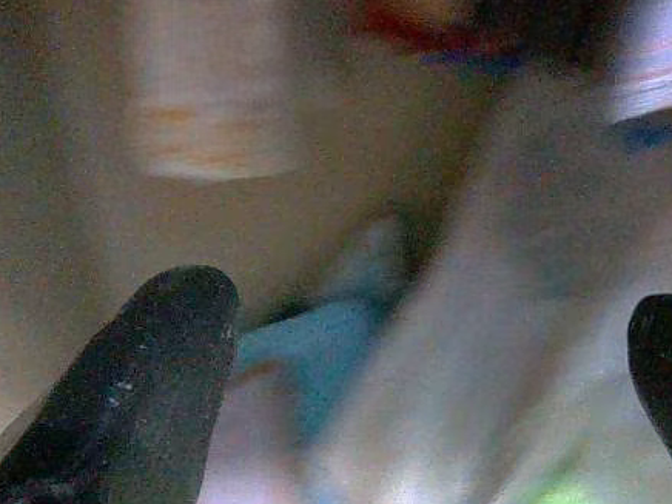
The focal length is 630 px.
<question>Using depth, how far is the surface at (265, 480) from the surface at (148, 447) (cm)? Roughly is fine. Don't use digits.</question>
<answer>Forty-seven centimetres</answer>
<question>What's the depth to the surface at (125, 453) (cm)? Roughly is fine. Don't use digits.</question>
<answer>Six centimetres</answer>
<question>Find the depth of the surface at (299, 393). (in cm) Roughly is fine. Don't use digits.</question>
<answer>Fifty-four centimetres</answer>
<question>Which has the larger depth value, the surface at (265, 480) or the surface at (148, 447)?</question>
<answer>The surface at (265, 480)</answer>
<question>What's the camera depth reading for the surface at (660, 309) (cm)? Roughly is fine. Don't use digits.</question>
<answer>Nine centimetres</answer>
